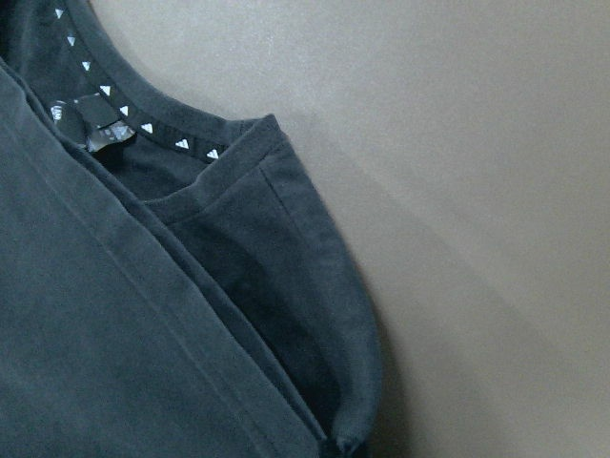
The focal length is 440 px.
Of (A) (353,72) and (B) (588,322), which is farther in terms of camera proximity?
(A) (353,72)

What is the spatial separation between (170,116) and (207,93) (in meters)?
0.023

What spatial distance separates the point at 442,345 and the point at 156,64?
20.1cm

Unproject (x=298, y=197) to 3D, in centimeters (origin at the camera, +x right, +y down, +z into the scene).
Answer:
(-0.3, -1.4, 20.3)

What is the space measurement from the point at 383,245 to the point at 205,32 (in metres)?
0.145

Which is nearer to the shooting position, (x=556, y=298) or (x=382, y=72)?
(x=556, y=298)

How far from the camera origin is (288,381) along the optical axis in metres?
0.184

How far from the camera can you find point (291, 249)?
0.203 metres

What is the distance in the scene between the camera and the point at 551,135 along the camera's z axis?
18.9 centimetres

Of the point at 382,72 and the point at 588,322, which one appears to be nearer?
the point at 588,322

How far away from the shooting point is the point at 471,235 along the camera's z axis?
0.191 metres

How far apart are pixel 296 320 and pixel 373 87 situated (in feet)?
0.376

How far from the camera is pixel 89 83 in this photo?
0.240 meters

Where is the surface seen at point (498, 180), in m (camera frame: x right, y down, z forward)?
(0.084, -0.020, 0.191)

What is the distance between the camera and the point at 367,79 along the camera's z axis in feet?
0.689

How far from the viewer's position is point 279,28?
8.78 inches

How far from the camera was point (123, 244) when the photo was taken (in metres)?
0.213

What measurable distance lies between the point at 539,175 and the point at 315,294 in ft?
0.359

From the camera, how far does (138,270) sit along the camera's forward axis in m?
0.210

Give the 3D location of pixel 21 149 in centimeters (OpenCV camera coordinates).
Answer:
(-15.5, -4.3, 24.0)

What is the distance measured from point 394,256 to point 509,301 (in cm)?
5.1
